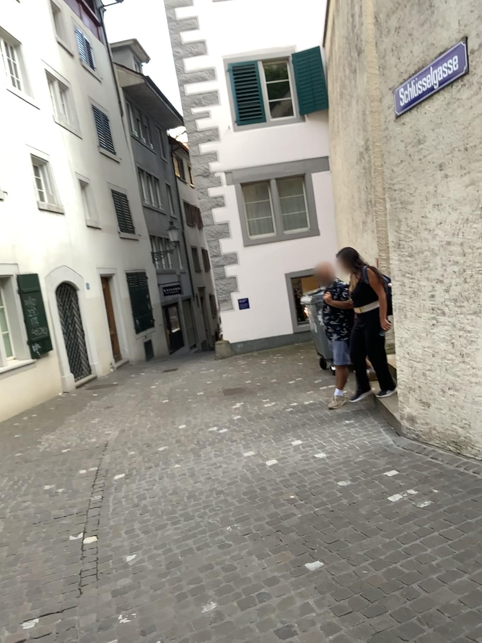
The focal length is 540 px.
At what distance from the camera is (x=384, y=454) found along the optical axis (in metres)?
4.12

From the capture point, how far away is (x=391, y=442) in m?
4.34

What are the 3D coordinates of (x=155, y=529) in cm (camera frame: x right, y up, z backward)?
(-58, -148, -369)

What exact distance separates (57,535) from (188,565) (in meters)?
1.44

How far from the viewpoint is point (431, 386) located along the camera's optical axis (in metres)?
3.92

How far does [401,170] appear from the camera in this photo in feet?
13.1

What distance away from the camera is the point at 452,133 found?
338 cm

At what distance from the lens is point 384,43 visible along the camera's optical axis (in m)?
4.11

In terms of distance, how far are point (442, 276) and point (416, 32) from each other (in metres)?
1.67

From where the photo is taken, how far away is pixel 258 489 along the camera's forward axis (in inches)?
158

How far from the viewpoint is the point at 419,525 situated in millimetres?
2875

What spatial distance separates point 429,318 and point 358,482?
1.26m

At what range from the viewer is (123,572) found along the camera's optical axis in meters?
3.17

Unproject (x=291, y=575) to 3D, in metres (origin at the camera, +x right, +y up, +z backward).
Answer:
(0.26, -1.30, -2.68)

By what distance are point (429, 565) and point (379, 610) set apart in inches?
15.3

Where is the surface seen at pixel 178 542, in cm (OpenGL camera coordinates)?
(-39, -145, -340)
